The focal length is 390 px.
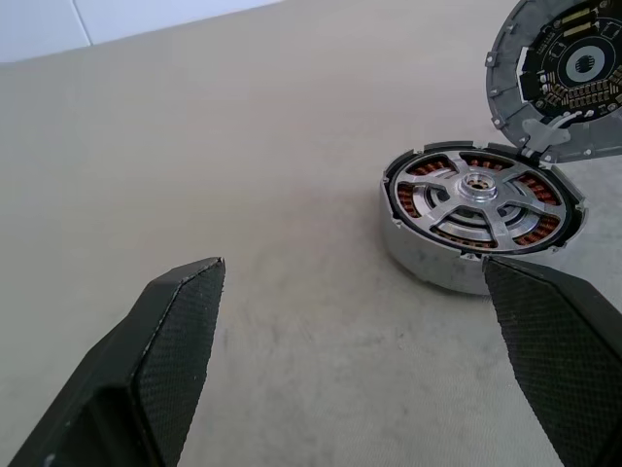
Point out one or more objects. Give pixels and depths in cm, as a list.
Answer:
- spoked rotor (478, 197): 19.3 cm
- round lid (573, 78): 17.4 cm

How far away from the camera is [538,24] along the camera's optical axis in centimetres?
16.6

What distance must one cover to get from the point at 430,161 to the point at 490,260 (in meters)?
0.135

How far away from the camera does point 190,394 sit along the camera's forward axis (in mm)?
78

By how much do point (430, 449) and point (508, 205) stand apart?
12.2 cm

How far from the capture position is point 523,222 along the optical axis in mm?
184

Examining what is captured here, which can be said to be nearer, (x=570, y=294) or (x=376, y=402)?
(x=570, y=294)

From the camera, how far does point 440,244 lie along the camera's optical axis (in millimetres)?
174

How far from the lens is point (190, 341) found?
0.253 ft

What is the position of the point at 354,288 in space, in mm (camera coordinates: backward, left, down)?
(-191, -22, 26)

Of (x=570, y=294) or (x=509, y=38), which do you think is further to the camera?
(x=509, y=38)

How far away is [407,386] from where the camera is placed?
15.5 cm

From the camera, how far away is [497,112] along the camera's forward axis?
203 millimetres

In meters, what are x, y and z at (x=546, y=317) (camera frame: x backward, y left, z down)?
(-0.075, -0.046, 0.016)

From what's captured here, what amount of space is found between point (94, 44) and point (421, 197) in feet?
1.727

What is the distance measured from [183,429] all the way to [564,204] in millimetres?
194

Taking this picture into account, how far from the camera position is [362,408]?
0.150m
